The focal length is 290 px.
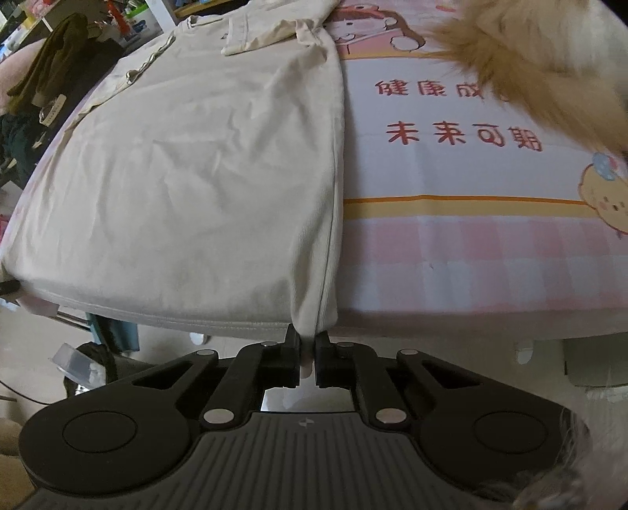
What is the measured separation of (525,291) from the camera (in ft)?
0.449

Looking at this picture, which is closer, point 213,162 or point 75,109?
point 213,162

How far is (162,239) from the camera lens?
198 mm

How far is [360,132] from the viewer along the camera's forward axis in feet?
0.673

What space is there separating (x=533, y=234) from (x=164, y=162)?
0.302 metres

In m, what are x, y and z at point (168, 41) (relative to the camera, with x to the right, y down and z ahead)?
(-0.270, -0.435, 0.412)

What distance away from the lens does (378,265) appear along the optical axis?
161 millimetres

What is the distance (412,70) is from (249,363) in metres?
0.293

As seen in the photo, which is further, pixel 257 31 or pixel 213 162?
pixel 257 31

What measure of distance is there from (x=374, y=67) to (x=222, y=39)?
273 mm

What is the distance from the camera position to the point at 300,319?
12.9cm

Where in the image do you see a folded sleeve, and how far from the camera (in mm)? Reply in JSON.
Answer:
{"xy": [267, 35], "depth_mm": 287}

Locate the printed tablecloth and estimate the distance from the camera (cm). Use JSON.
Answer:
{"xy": [471, 250], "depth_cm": 15.4}

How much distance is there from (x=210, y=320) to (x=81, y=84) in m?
0.696

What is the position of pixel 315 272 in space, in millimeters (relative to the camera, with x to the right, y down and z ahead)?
(6, 6, 145)

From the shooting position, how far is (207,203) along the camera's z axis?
20.2 centimetres

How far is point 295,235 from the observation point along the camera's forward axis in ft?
0.563

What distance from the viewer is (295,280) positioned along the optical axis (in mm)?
142

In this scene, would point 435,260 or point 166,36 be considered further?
point 166,36

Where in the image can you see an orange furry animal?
(530,70)
